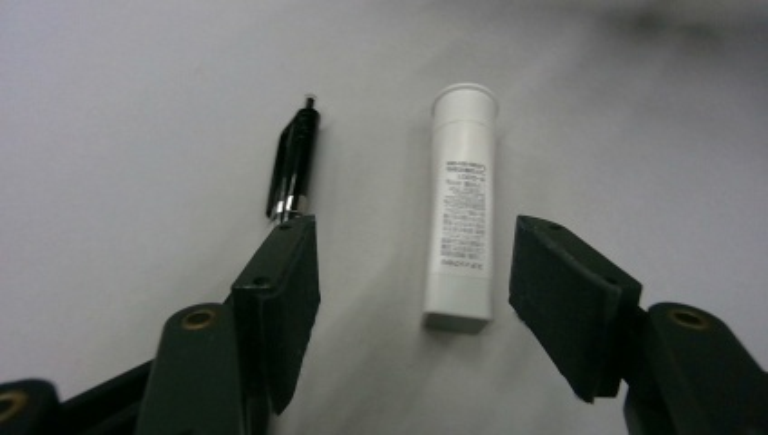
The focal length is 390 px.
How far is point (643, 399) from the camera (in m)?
0.06
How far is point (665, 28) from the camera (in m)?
0.21
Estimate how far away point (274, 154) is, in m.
0.17
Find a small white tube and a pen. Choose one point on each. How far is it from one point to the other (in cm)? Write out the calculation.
Small white tube: pixel (464, 109), depth: about 14.4 cm
Pen: pixel (288, 185), depth: about 14.6 cm
Offset across the image: about 7.1 cm
Depth offset = 14.6 - 14.4 = 0.2 cm
Total distance = sqrt(offset across the image^2 + depth offset^2) = sqrt(7.1^2 + 0.2^2) = 7.1 cm
